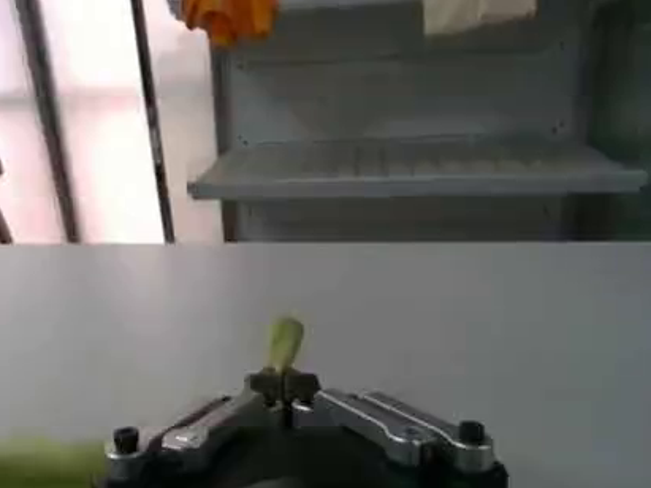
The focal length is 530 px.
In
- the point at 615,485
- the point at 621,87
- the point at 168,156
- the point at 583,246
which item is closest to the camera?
the point at 615,485

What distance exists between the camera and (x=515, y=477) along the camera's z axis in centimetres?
25.8

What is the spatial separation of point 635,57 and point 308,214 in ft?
2.674

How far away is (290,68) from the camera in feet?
4.530

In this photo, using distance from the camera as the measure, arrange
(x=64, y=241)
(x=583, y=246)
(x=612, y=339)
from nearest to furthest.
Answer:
(x=612, y=339) < (x=583, y=246) < (x=64, y=241)

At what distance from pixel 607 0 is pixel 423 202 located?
58.6 cm

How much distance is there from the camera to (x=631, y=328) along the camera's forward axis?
1.281 ft

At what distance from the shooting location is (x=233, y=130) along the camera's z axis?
144.5cm

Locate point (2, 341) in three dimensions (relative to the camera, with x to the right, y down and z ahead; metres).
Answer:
(-0.259, 0.077, 0.390)

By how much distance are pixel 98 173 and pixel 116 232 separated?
21.8cm

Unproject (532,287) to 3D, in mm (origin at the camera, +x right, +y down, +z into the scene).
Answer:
(172, 37, 459)

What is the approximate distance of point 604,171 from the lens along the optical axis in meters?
1.070

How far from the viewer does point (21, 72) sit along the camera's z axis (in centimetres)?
170.9

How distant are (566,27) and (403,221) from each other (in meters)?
0.584

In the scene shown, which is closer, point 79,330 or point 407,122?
point 79,330

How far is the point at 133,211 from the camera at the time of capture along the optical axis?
181.6 cm

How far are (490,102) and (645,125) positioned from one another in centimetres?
36.7

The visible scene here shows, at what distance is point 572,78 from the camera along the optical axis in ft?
4.392

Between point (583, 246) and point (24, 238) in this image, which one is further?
point (24, 238)

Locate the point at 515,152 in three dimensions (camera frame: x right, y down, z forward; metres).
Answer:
(0.416, -0.200, 1.223)

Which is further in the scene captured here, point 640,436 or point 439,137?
point 439,137

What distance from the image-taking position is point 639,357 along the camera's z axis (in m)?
0.357

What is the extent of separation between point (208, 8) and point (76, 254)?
61.7 cm
